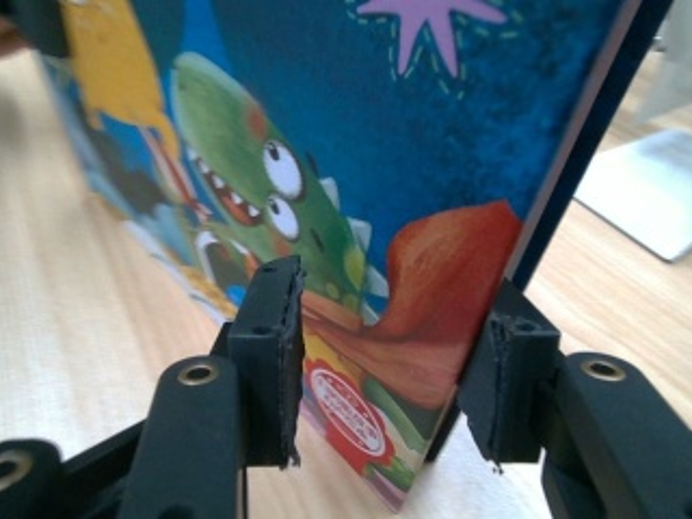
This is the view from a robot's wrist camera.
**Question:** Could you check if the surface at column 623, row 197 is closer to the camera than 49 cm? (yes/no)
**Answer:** yes

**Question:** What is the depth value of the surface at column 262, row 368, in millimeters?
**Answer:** 70 mm

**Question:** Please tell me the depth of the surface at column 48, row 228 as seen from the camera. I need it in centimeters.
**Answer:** 22.9 cm

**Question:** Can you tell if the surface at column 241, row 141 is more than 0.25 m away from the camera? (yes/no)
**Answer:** no

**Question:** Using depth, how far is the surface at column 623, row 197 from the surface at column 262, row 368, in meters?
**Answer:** 0.275 m

